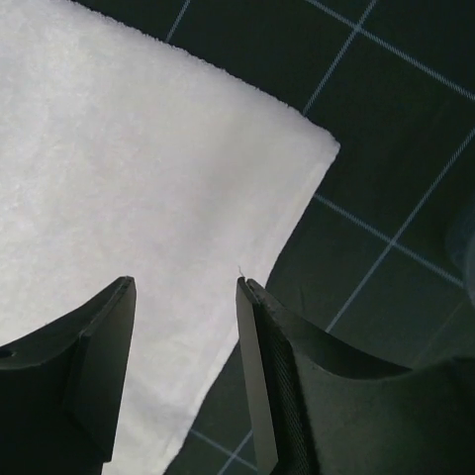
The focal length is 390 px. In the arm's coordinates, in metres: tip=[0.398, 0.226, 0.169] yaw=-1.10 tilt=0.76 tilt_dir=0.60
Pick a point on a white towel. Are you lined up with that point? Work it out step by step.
White towel: pixel (61, 153)
Spot straight below the gripper: (210, 239)
Gap right in the image ≈ -0.109 m
Gap up in the image ≈ 0.061 m
Image right, in the arm's axes = (cos(yaw), sin(yaw)) = (cos(-1.10), sin(-1.10)) = (0.454, -0.891)
Image up, in the arm's axes = (-sin(yaw), cos(yaw)) = (0.891, 0.454)
Move = gap right × image right + gap up × image up = -0.109 × (0.454, -0.891) + 0.061 × (0.891, 0.454) = (0.005, 0.125) m
New position = tip + move = (0.398, 0.226) + (0.005, 0.125) = (0.403, 0.351) m
Length of the move = √(0.005² + 0.125²) = 0.125 m
Lined up (within 0.02 m)? 0.125 ≥ 0.02, so no
